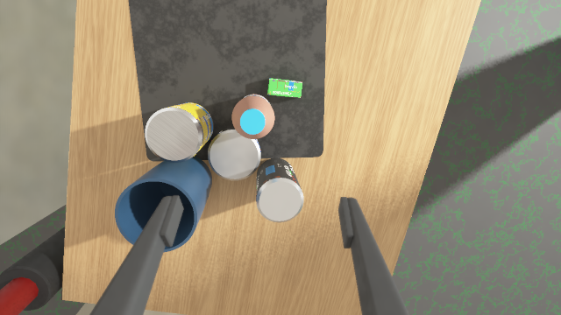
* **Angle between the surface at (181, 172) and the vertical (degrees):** 1
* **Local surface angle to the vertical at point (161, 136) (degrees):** 90
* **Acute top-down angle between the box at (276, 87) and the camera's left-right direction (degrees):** 6
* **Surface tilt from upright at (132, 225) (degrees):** 0
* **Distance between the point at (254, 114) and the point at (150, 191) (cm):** 23.6
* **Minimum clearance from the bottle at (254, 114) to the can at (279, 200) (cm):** 5.6
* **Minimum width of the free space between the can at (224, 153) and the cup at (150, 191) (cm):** 1.1
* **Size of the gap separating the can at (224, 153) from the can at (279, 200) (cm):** 0.6
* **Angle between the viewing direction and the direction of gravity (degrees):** 14
